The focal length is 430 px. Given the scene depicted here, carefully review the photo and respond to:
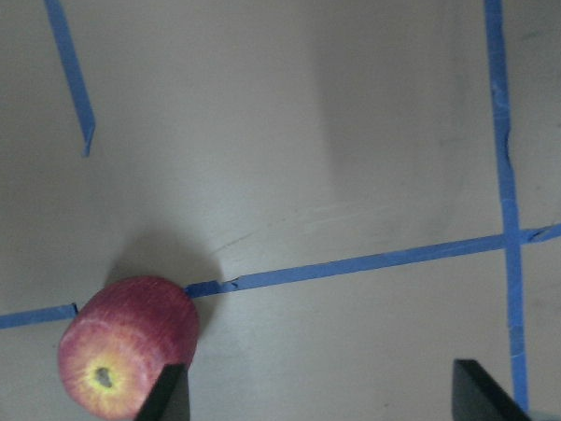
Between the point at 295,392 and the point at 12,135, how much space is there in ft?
0.813

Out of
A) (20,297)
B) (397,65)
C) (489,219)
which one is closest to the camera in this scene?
(397,65)

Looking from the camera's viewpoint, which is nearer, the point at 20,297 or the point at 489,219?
the point at 489,219

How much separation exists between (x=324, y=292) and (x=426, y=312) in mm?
68

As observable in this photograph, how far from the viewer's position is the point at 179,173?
0.267 meters

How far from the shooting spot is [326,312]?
11.28 inches

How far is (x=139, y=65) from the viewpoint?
0.252 m

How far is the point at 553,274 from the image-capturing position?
0.275 m

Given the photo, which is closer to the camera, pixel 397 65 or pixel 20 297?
pixel 397 65

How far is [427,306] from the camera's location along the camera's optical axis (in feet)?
0.929

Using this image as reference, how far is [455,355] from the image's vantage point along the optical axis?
29.1cm

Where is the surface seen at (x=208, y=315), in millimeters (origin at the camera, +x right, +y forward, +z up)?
(-48, 291, -71)

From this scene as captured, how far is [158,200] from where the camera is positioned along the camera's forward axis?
272mm

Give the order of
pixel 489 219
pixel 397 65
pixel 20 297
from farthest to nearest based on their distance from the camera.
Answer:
pixel 20 297, pixel 489 219, pixel 397 65

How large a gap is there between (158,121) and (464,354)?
0.249 meters

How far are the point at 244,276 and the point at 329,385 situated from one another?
10.0 cm

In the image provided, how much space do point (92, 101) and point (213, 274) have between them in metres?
0.128

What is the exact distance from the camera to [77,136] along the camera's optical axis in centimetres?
26.4

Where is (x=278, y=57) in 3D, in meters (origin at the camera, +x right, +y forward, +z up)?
(-0.001, 0.248, 0.087)

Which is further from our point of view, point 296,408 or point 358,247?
point 296,408

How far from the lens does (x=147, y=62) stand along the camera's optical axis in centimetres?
25.1

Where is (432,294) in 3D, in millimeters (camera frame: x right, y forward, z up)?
(99, 281, -55)

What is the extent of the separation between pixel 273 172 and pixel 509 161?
0.141 metres
